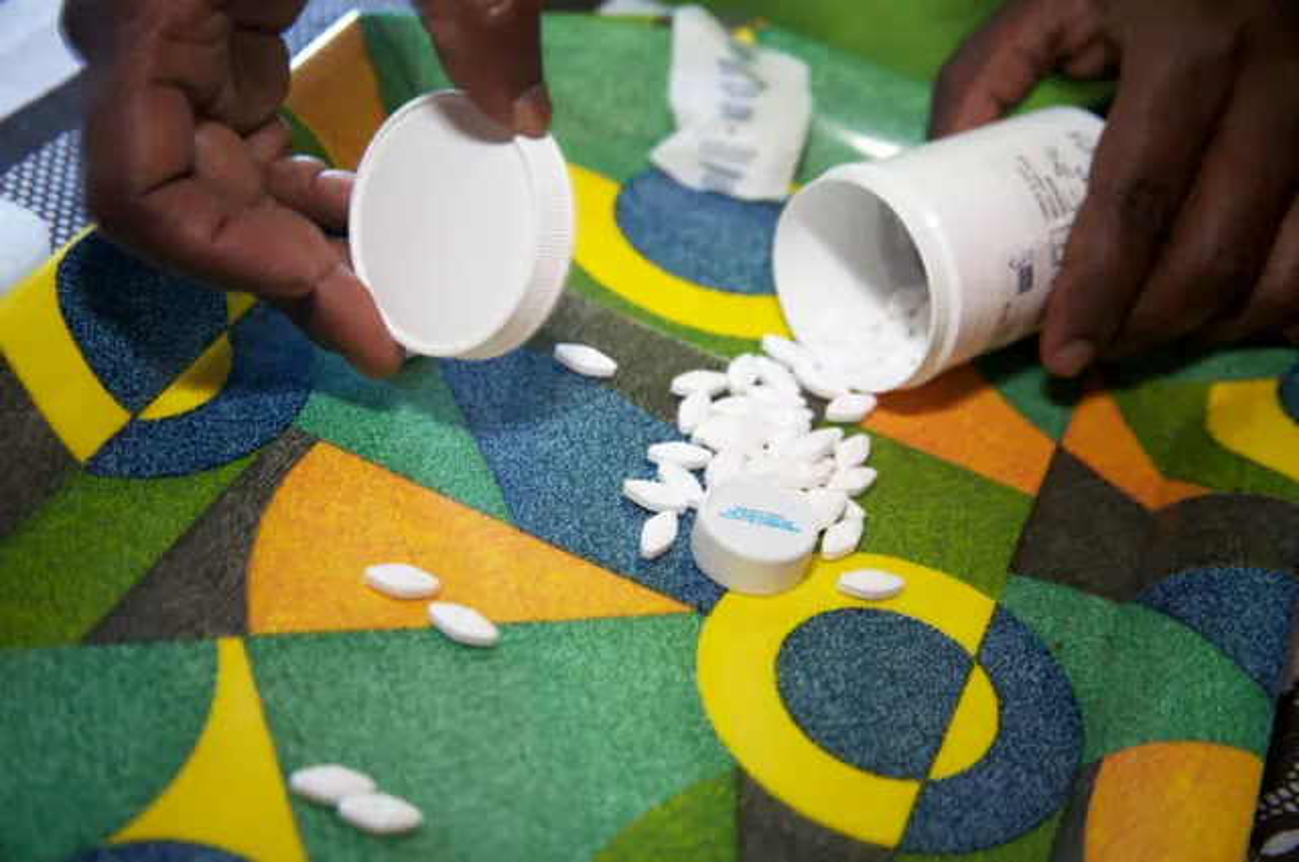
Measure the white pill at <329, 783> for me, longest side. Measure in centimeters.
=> close to 1.6 cm
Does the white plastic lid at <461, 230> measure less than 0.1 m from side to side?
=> Yes
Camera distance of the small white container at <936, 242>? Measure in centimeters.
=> The small white container at <936, 242> sits about 42.7 cm away.
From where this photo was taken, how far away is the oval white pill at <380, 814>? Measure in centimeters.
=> The depth is 35.1 cm.
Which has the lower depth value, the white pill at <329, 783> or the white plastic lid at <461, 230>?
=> The white pill is closest.
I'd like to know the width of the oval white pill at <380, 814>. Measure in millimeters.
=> Just about 8 mm.
